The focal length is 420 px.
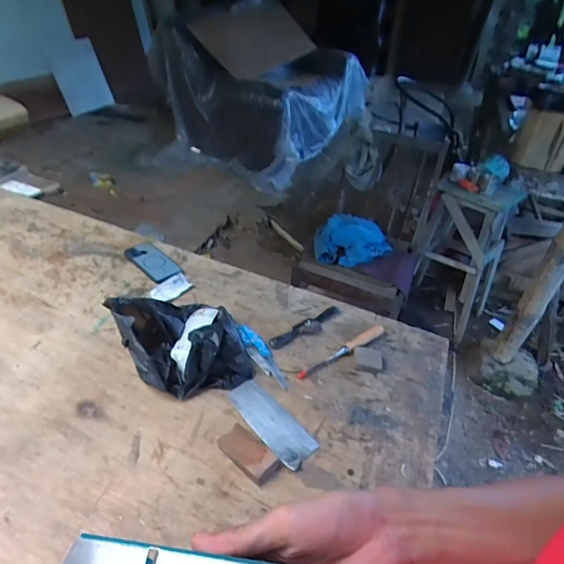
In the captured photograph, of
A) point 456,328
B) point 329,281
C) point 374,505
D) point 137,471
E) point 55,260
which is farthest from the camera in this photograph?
point 456,328

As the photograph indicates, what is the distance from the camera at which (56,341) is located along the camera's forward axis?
870 mm

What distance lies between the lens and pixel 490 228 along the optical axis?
6.243 ft

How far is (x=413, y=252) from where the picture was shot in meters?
2.01

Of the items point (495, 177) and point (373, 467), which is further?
point (495, 177)

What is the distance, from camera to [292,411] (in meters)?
0.80

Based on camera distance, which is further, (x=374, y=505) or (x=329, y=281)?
(x=329, y=281)

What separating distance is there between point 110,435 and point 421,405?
22.78 inches

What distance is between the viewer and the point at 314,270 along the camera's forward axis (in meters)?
1.73

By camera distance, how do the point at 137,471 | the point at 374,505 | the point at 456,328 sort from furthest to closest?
1. the point at 456,328
2. the point at 137,471
3. the point at 374,505

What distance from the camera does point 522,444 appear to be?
177.4 cm

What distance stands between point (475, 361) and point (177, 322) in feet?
5.49

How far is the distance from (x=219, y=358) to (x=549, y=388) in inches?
76.26

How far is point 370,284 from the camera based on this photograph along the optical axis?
171.7 centimetres

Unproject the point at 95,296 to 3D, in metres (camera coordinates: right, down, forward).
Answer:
(-0.435, 0.033, 0.990)

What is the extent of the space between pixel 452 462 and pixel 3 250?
172.8cm

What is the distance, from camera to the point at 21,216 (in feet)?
4.06

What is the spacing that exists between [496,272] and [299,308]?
175.6cm

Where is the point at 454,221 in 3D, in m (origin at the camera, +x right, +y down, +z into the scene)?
(0.883, -0.310, 2.169)

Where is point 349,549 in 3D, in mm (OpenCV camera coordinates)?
(43, 171, 269)

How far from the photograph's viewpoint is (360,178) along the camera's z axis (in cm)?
199.5

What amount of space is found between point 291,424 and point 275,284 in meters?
0.40

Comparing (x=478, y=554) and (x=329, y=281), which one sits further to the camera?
(x=329, y=281)
